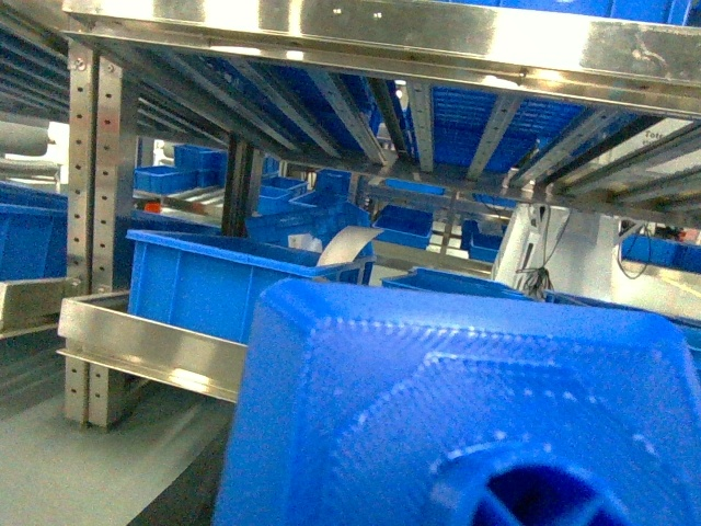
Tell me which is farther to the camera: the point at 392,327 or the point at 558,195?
the point at 558,195

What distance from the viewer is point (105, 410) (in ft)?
3.29

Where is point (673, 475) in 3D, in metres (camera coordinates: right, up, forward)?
(0.051, -0.033, 0.071)

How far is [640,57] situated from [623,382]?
63.8 centimetres

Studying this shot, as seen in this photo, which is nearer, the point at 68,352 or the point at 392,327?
the point at 392,327

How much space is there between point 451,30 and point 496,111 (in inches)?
9.13

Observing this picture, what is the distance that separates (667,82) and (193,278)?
2.470 ft

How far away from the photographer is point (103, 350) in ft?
2.61

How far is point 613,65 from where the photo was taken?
0.56m

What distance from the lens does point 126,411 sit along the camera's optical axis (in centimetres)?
112.4

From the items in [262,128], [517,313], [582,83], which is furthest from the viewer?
[262,128]

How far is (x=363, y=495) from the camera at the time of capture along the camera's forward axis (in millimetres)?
65

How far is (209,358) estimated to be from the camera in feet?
2.47

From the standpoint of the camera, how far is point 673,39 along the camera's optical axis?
54.1cm

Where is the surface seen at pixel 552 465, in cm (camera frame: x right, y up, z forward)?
(2.9, -2.9, 6.5)

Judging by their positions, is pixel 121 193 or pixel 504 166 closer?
pixel 121 193

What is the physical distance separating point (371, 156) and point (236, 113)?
0.45 meters

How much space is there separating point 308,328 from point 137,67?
0.97 metres

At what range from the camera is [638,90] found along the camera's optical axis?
575 mm

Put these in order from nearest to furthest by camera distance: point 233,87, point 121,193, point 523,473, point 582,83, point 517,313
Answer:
point 523,473 → point 517,313 → point 582,83 → point 121,193 → point 233,87

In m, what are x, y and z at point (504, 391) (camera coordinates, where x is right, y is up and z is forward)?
(0.024, -0.020, 0.072)

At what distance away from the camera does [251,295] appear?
0.73 metres

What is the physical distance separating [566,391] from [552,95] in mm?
625
